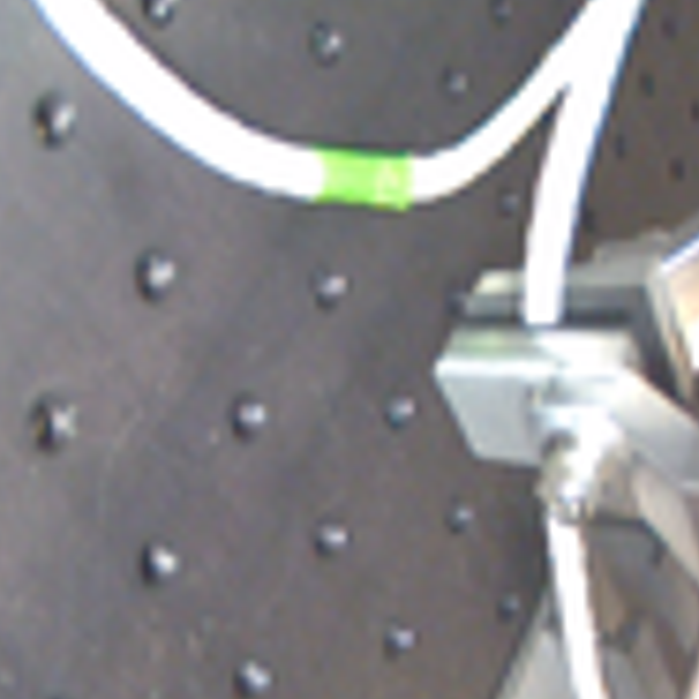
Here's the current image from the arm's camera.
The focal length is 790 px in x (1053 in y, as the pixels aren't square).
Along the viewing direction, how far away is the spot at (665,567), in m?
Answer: Approx. 0.172 m
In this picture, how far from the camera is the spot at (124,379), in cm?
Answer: Approx. 11.6 cm
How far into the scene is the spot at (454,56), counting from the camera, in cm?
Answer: Approx. 16.4 cm
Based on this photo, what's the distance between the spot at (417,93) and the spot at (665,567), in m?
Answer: Approx. 0.099 m
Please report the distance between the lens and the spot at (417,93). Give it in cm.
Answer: Approx. 15.6 cm
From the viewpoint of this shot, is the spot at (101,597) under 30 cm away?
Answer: Yes
